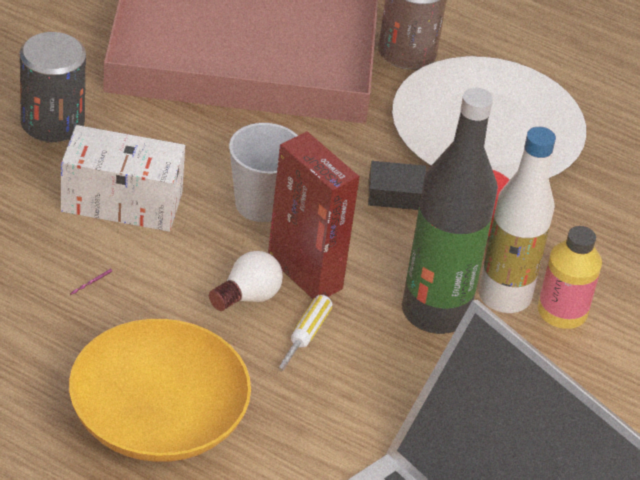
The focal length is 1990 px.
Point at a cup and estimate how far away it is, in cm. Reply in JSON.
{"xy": [256, 168], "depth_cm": 225.7}
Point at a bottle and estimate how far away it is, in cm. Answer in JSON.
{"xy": [520, 228], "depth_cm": 208.3}
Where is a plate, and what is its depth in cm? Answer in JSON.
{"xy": [510, 117], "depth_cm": 240.1}
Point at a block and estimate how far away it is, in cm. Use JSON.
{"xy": [395, 185], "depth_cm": 226.2}
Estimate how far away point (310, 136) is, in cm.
209.1
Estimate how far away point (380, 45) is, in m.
2.458
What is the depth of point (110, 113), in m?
2.343
